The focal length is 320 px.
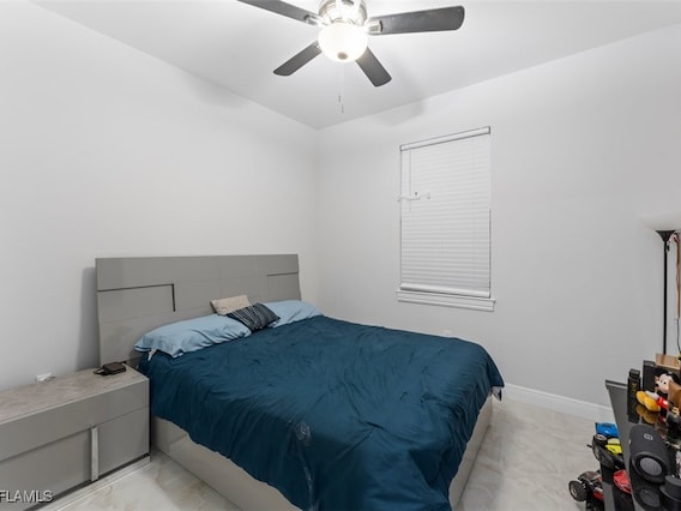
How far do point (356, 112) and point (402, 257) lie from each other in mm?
1755

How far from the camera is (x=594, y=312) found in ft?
8.05

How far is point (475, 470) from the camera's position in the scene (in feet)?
6.31

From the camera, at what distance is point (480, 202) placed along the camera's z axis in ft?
9.83

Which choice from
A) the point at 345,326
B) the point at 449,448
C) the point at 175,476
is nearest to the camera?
the point at 449,448

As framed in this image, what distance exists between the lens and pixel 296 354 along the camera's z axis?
2.26m

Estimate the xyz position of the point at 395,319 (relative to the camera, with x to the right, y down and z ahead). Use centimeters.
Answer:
(63, 72, 356)

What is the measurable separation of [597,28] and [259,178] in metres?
3.15

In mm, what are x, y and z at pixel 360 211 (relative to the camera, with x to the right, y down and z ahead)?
(254, -532, 3862)

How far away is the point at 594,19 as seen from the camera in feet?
6.95

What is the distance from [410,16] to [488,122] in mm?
1609

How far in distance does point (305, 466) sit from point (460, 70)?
3.14 m

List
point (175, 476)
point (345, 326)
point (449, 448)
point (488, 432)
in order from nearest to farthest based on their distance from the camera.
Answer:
point (449, 448), point (175, 476), point (488, 432), point (345, 326)

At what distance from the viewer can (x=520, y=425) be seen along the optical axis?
2.41 meters

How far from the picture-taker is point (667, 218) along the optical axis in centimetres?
194

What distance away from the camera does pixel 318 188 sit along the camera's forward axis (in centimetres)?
428

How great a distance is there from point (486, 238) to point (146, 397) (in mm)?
2974

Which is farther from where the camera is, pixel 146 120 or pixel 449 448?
pixel 146 120

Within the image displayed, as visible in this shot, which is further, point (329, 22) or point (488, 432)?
point (488, 432)

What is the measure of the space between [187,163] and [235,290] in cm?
125

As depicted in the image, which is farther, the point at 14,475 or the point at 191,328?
the point at 191,328

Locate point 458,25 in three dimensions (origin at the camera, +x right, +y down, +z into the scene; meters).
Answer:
(0.64, -1.24, 1.70)

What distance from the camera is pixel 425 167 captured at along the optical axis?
3.34 m
